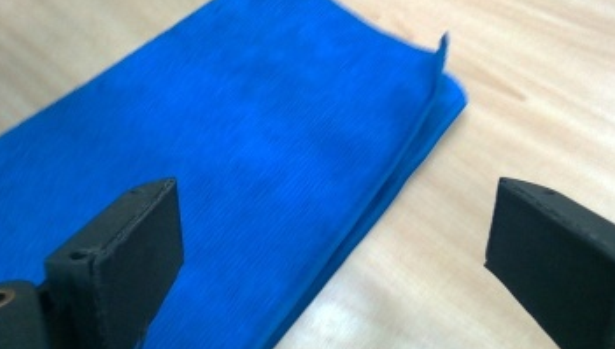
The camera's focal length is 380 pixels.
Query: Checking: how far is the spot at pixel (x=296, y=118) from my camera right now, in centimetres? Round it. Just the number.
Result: 19
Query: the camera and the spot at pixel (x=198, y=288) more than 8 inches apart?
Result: No
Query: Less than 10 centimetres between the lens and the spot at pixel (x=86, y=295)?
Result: Yes
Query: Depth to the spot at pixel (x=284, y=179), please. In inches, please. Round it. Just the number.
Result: 7
